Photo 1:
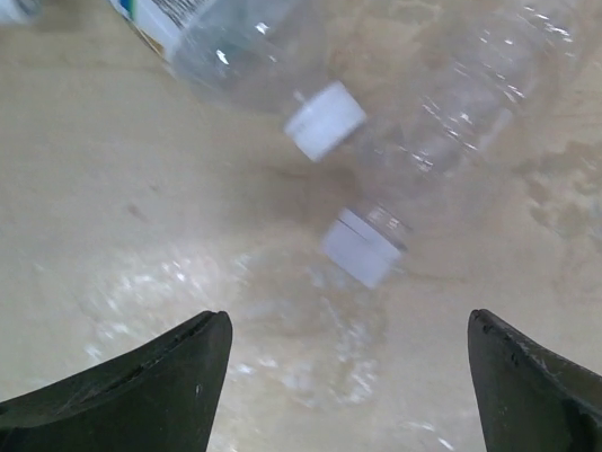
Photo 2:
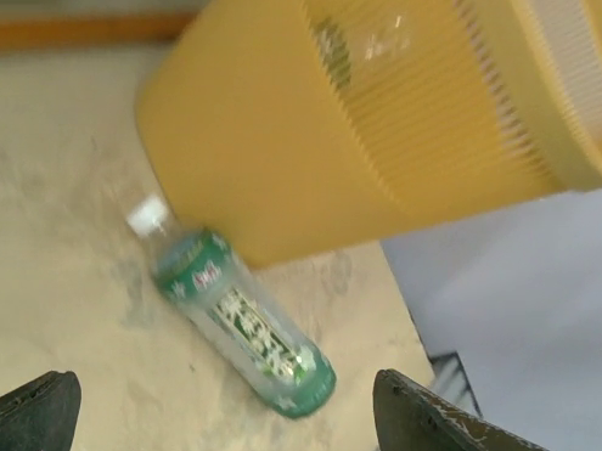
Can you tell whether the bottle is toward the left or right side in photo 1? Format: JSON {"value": "right"}
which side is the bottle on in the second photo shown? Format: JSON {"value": "left"}
